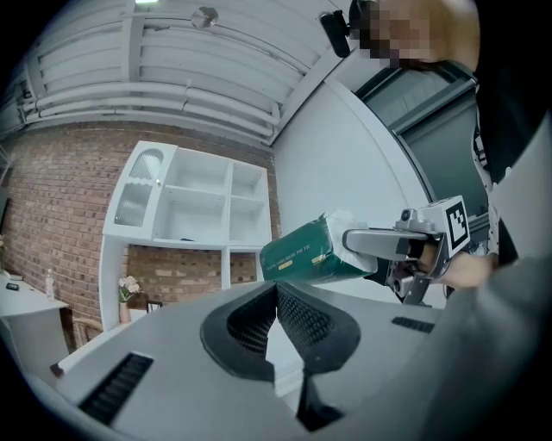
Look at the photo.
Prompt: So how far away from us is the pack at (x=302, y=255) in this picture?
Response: about 17.2 cm

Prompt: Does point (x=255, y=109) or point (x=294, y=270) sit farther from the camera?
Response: point (x=255, y=109)

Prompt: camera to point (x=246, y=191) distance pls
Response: about 114.3 cm

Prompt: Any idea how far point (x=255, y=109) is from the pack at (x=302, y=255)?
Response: about 144.2 cm

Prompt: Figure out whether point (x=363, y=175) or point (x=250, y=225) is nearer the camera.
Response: point (x=363, y=175)

